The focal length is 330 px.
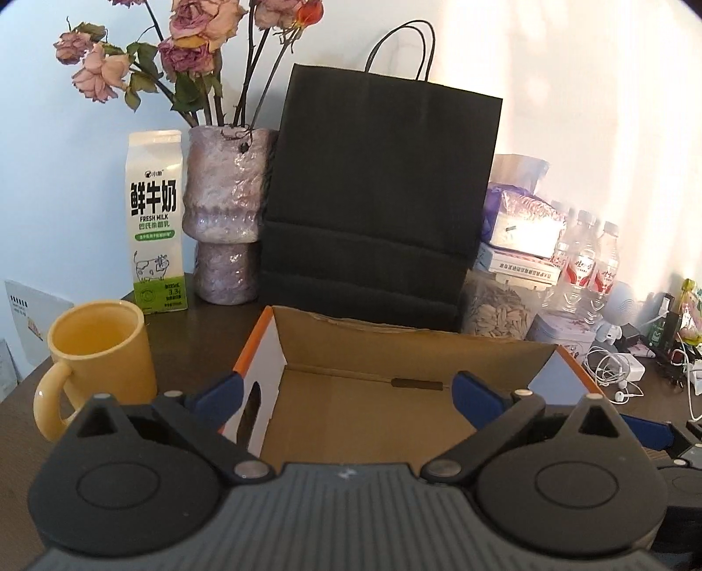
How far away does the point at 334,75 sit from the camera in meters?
0.322

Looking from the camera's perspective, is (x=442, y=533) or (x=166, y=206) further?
(x=166, y=206)

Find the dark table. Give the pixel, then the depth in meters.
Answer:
[206, 325], 0.386 meters

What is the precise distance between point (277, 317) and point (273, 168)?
0.598ft

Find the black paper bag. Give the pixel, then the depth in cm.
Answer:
(382,198), 36.8 cm

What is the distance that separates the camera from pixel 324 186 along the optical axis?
37.0 cm

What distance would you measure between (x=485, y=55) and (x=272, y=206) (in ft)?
1.303

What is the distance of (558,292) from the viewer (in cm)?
45.7

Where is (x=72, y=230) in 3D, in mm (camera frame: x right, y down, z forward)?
(-619, -141, 529)

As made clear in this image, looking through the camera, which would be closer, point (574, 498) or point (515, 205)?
point (574, 498)

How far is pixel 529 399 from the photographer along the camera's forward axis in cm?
8.6

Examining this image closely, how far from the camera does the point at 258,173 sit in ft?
1.228

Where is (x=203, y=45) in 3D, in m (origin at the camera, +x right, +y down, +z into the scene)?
(-0.143, -0.243, 0.229)

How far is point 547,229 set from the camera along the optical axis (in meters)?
0.341

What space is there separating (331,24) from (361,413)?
0.523 m

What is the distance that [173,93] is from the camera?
31.4 centimetres

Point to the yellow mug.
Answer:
(99,352)

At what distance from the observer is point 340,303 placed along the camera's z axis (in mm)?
421

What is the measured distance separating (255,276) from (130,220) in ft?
0.627

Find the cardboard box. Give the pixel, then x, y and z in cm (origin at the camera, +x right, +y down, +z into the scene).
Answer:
(377, 422), at (2.7, 11.9, 28.7)

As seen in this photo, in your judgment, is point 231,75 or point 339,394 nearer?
point 339,394
